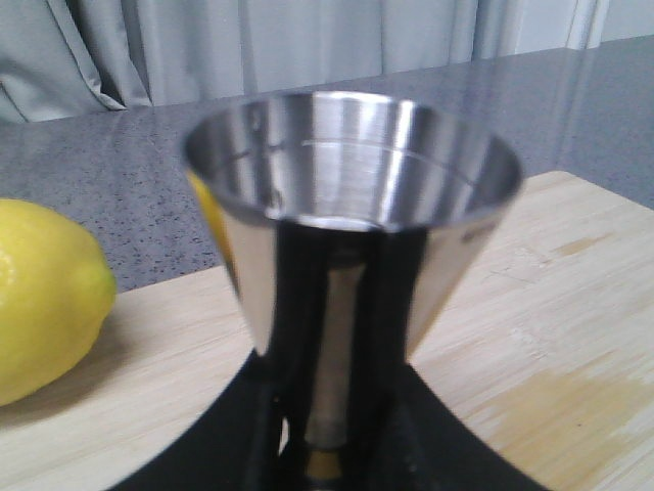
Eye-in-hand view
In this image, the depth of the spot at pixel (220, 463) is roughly 0.061 m.
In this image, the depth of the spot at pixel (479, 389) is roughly 0.181 m.
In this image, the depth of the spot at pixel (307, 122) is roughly 0.091 m.
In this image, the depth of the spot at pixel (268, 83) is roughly 0.593 m.
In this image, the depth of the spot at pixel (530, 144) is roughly 0.440 m.
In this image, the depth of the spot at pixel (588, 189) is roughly 0.321 m.
